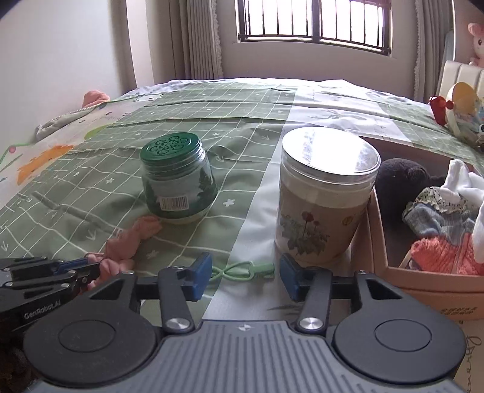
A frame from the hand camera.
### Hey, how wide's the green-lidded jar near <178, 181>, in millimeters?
75 mm

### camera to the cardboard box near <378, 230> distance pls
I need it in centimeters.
13.1 cm

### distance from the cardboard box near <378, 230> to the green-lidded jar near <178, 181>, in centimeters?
17.7 cm

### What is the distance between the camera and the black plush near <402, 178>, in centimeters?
17.6 cm

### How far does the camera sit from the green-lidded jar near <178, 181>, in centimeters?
21.1 cm

